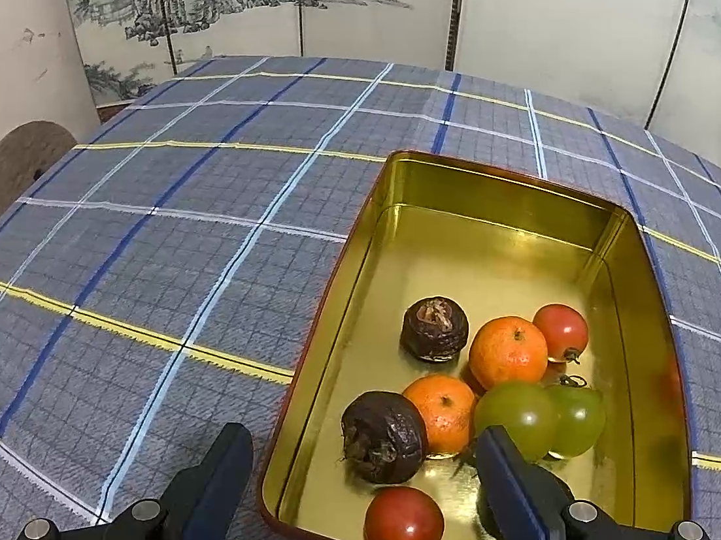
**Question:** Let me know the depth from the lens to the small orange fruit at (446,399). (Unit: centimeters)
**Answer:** It's about 16.6 centimeters away.

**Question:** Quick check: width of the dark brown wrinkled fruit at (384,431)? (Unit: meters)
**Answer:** I'd estimate 0.032 meters.

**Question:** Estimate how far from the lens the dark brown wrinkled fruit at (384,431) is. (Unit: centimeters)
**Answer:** It's roughly 14.8 centimeters from the lens.

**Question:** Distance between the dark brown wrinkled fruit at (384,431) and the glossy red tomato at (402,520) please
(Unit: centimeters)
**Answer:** About 3.5 centimeters.

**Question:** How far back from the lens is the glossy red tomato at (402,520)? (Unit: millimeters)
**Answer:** Somewhere near 137 millimeters.

